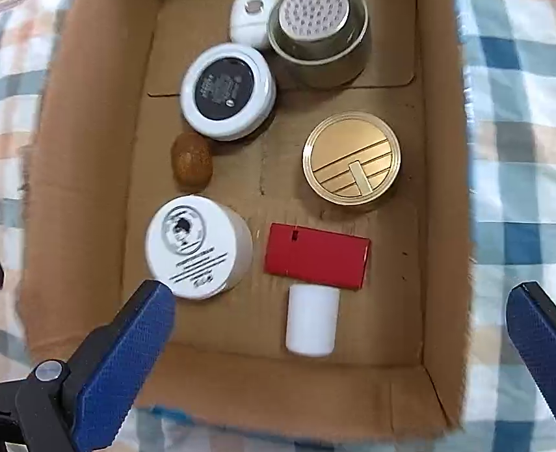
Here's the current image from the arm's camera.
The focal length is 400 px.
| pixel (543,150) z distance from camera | 9.4in |
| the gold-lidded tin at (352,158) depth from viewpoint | 9.8in |
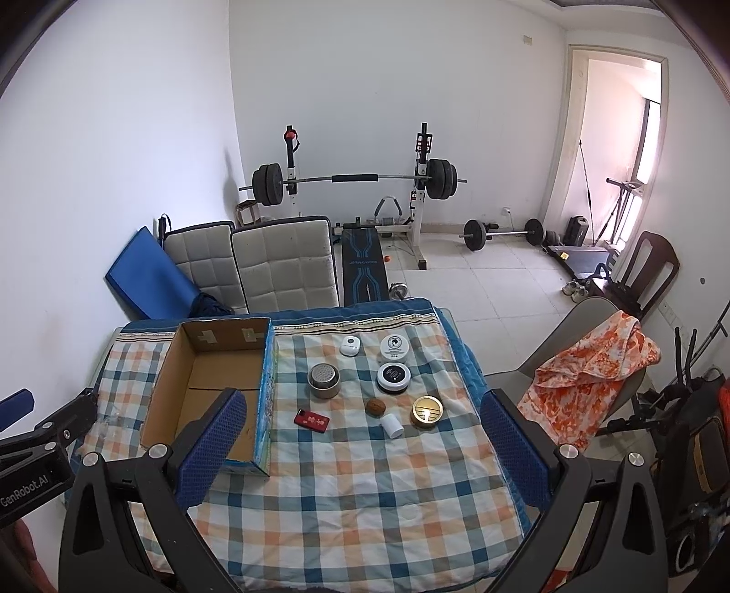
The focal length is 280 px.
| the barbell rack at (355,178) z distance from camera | 74.0in |
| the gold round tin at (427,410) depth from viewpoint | 21.2in |
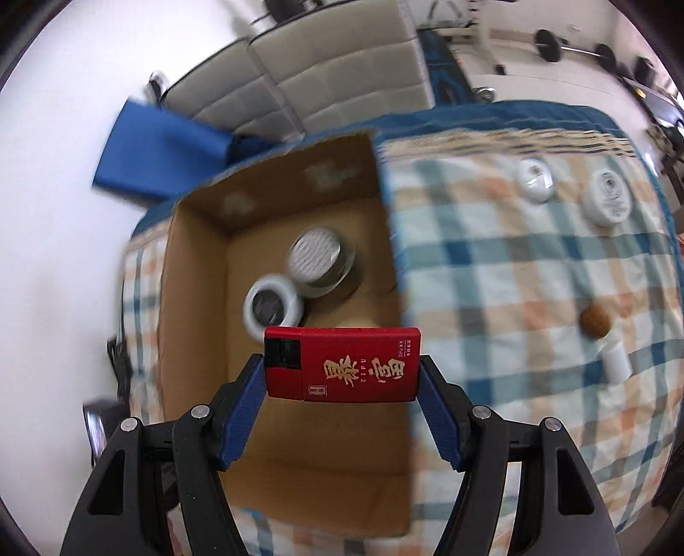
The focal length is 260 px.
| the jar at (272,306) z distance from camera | 11.3in |
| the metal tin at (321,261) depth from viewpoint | 9.6in |
